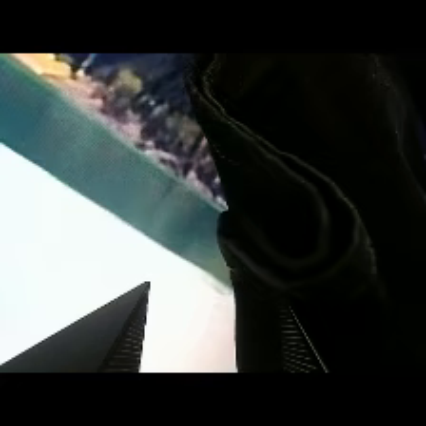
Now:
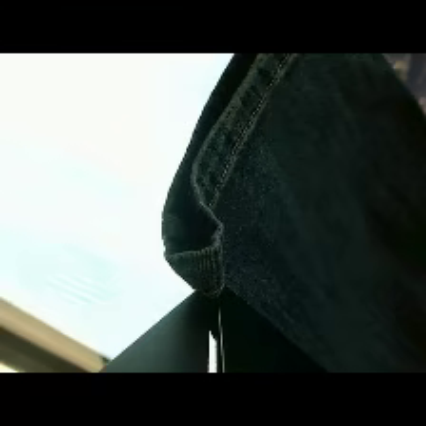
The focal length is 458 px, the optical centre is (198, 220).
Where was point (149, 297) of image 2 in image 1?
out of view
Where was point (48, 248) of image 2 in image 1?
out of view
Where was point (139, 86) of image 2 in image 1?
out of view
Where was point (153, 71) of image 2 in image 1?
out of view
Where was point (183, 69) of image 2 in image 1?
out of view
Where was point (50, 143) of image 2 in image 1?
out of view
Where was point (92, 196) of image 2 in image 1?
out of view
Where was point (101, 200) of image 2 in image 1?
out of view
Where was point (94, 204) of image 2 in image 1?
out of view
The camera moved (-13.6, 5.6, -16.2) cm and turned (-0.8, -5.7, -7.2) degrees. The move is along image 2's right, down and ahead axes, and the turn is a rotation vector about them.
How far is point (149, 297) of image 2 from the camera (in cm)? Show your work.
In image 1: out of view, so can't triangulate
Depth by eye ≈ 30.3 cm
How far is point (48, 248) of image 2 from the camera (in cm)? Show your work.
In image 1: out of view, so can't triangulate
Depth by eye ≈ 28.5 cm
